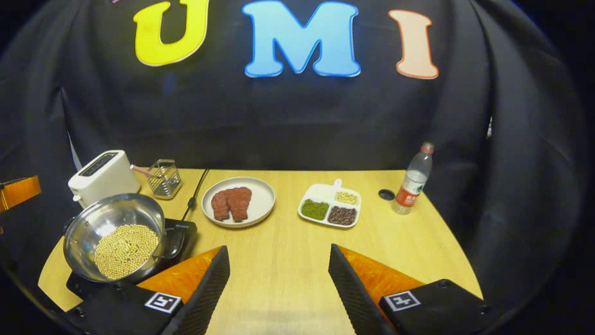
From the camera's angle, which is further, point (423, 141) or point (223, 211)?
point (423, 141)

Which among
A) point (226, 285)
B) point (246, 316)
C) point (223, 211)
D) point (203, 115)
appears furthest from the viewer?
point (203, 115)

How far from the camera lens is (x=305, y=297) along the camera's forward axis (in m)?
0.324

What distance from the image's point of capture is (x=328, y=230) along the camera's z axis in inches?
19.20

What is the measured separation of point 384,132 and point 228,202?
1.916 ft

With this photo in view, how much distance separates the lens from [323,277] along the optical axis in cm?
36.8

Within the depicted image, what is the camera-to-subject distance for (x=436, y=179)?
775mm

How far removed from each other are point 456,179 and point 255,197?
34.30 inches

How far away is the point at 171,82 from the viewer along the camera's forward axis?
0.549 m

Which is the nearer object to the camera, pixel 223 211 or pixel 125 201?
pixel 125 201

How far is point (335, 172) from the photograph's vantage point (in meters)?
0.746

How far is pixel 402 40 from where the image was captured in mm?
503

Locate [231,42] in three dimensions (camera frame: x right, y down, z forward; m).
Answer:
(-0.192, -0.434, 0.502)

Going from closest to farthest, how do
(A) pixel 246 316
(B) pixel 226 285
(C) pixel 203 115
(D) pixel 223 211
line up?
(A) pixel 246 316 < (B) pixel 226 285 < (D) pixel 223 211 < (C) pixel 203 115

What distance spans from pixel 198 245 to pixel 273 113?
1.618 feet

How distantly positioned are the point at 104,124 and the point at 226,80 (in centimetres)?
56.7

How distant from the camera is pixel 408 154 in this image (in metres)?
0.739

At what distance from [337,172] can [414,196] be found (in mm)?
311

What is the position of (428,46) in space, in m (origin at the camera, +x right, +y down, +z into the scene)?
(0.482, -0.480, 0.503)

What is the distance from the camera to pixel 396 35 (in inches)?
19.44

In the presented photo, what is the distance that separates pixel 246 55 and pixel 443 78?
71.3 centimetres

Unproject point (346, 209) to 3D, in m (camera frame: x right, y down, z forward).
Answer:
(0.134, 0.128, 0.544)

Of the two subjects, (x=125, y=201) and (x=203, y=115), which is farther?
(x=203, y=115)
